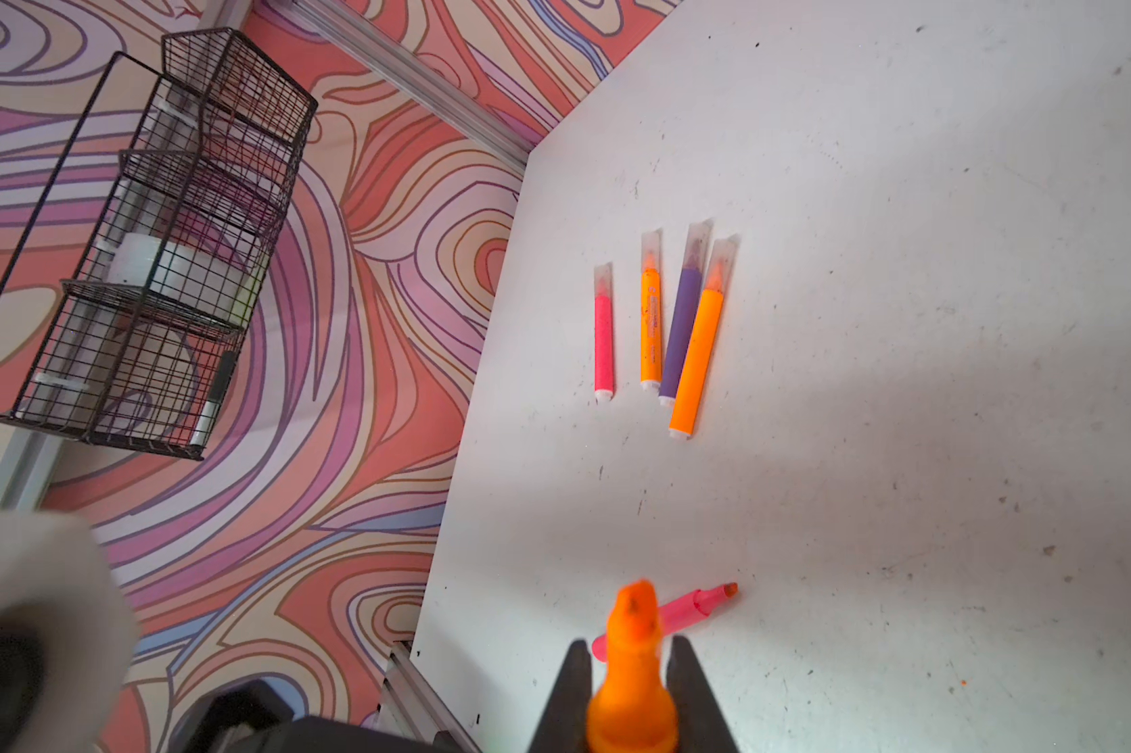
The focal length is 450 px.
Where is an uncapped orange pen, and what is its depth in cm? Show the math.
Location: (633, 708)
Edge pixels: (594, 695), (670, 695)
Apparent size = 670 - 594 = 76 px
Physical size ~ 1.2 cm
Distance from the camera = focal length * physical size / apparent size = 450 * 1.2 / 76 = 7.1 cm
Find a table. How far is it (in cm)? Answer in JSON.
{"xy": [985, 352], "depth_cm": 19.2}
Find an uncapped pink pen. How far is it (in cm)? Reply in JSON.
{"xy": [692, 605], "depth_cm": 25.6}
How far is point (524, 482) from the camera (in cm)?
46.2
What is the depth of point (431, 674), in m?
0.505
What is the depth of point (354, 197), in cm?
61.7
